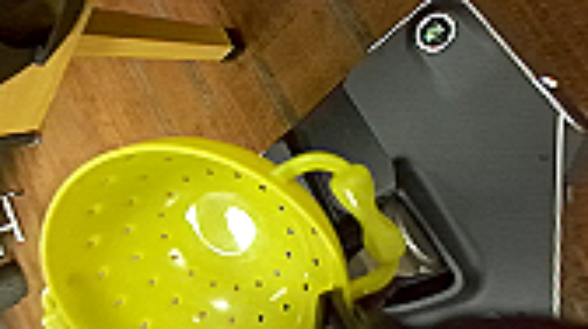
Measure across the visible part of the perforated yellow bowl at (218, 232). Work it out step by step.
Actual size ≈ 15.1 cm
Opposite edges: (43, 232), (397, 232)
Apparent size = 397 - 43 = 354 px
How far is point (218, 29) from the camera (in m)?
0.96
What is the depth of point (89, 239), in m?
0.14
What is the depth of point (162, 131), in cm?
143.3
